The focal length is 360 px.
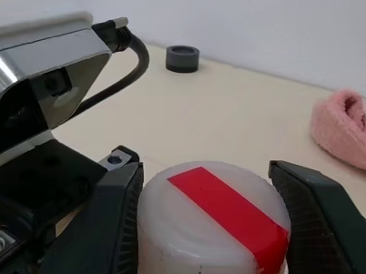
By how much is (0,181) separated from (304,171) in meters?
0.108

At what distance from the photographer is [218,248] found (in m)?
0.076

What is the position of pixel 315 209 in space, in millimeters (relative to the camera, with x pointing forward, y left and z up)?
(74, -27, -15)

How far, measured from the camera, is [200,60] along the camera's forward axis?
0.734m

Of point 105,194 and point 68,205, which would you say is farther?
point 68,205

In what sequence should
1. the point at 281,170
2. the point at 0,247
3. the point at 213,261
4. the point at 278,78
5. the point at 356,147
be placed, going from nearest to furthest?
the point at 213,261, the point at 281,170, the point at 0,247, the point at 356,147, the point at 278,78

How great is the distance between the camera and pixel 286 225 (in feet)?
0.273

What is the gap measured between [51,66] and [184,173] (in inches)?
1.83

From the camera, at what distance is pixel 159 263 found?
8.0 centimetres

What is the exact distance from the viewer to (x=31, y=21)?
97mm

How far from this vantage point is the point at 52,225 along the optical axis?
0.128m

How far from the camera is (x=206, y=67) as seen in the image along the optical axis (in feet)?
2.297

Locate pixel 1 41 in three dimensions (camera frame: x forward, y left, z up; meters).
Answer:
(0.092, 0.047, 0.025)

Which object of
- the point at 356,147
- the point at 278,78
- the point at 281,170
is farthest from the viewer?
the point at 278,78

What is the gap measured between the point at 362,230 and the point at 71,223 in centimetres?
5.6

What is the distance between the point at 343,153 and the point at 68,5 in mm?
378

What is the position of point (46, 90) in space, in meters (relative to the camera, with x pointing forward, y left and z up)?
(0.111, 0.043, 0.015)

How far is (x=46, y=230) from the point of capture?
4.98 inches

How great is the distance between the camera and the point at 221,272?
2.94 inches

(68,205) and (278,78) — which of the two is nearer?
(68,205)

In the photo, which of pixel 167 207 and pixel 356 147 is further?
pixel 356 147

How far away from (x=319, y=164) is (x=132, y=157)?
317 mm

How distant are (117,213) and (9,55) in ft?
0.170
